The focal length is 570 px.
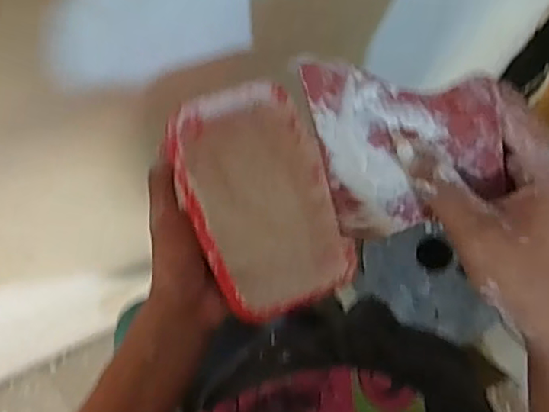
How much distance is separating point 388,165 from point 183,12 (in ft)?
0.56

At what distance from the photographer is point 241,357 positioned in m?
0.57

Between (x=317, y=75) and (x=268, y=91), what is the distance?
0.331 ft

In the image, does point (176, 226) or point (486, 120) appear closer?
point (486, 120)

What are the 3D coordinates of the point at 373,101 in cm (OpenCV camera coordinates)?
(5.4, -5.7, 31.1)

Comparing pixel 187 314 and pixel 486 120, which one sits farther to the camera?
pixel 187 314

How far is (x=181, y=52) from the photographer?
0.43 m

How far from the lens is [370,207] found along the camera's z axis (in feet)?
1.18

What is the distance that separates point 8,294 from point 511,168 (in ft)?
7.09

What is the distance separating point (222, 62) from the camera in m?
0.45

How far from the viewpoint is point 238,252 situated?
1.492 feet

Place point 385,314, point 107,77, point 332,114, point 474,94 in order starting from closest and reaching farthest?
point 474,94 → point 332,114 → point 107,77 → point 385,314

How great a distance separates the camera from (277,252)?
454 mm

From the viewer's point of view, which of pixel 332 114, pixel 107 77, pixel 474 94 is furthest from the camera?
pixel 107 77

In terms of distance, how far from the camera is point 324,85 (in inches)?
12.59

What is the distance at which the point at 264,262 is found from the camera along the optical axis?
17.81 inches

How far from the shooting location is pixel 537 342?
0.979 ft

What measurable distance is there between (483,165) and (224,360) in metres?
0.36

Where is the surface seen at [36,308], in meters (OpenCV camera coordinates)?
(-0.862, 0.372, 2.063)

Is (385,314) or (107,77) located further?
(385,314)

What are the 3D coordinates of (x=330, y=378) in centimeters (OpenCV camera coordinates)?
(4.2, 12.8, 42.4)

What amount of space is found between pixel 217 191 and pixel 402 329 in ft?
0.71

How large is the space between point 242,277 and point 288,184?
0.277 ft
